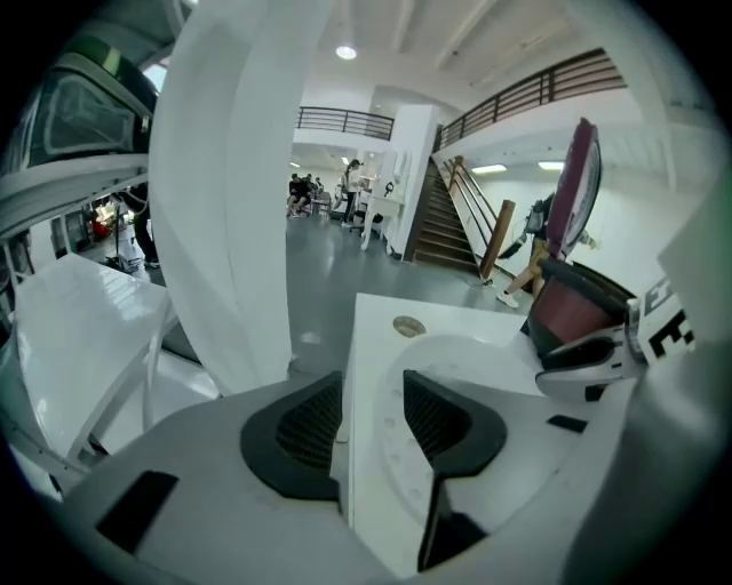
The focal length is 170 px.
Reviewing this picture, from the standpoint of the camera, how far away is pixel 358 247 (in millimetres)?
2579

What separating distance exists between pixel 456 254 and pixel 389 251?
1220 mm

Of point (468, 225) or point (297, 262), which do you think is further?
point (468, 225)

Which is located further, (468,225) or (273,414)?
(468,225)

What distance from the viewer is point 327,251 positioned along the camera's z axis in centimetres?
221.4

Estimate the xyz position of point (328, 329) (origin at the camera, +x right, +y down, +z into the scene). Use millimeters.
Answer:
(-270, 259, 1086)

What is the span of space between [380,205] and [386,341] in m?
2.34

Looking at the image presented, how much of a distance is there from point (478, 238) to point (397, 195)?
166.7 centimetres

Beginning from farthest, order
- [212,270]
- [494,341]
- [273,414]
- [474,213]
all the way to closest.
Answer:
[474,213]
[494,341]
[212,270]
[273,414]

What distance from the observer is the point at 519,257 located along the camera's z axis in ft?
9.38

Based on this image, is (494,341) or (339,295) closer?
(494,341)

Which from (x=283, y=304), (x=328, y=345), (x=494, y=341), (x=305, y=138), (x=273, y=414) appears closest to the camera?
(x=273, y=414)

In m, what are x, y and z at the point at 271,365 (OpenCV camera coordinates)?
(-0.312, 0.238, 0.476)

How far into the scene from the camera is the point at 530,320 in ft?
0.95

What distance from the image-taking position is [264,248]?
0.36m

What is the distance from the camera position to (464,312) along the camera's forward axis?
36.5 centimetres

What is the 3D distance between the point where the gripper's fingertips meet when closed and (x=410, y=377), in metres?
0.03

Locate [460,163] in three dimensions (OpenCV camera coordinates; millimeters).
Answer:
(2115, -2975, 3253)

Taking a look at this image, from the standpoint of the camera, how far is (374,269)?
200.1 cm

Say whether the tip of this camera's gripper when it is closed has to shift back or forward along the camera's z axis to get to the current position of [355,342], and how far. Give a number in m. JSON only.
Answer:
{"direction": "forward", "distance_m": 0.131}

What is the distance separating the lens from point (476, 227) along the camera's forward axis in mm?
2762

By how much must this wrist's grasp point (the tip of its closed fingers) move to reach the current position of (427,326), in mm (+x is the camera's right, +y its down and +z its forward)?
(94, 12, 188)

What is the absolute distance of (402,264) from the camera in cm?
227.9

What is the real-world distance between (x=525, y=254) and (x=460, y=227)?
147.1 centimetres

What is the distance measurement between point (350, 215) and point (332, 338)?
342.2 cm

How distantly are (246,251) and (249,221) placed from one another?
0.196ft

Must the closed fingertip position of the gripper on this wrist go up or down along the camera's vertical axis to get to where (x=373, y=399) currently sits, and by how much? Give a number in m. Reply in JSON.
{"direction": "down", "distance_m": 0.066}
